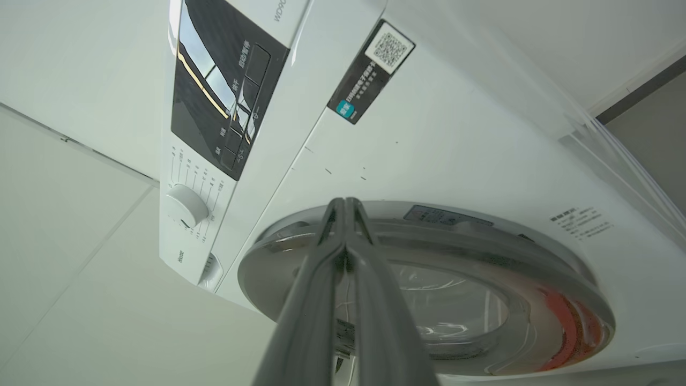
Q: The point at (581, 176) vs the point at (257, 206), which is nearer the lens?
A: The point at (581, 176).
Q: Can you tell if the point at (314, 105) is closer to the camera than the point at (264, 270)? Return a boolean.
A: True
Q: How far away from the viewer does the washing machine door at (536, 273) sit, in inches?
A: 8.8 inches.
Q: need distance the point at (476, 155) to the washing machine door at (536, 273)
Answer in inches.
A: 4.7 inches.
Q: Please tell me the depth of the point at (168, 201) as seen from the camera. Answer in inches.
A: 13.0 inches.
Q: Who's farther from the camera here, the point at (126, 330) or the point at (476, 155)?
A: The point at (126, 330).
